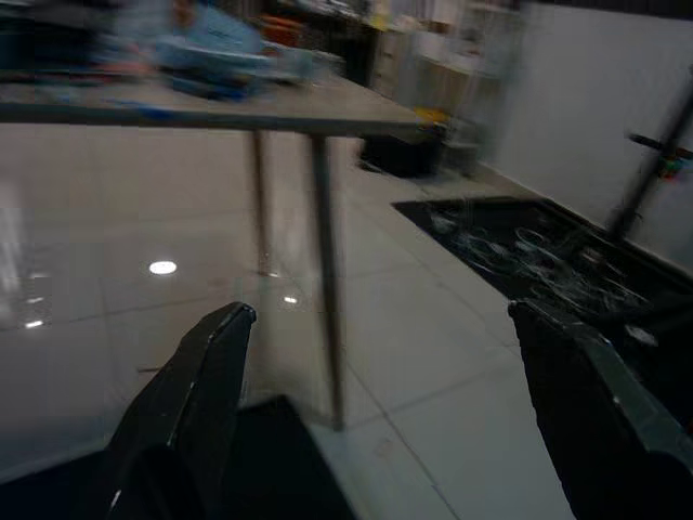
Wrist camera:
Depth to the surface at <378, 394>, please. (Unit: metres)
1.056
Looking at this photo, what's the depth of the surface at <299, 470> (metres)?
0.865
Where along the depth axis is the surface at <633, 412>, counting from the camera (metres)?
0.069
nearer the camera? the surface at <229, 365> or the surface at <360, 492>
surface at <229, 365>
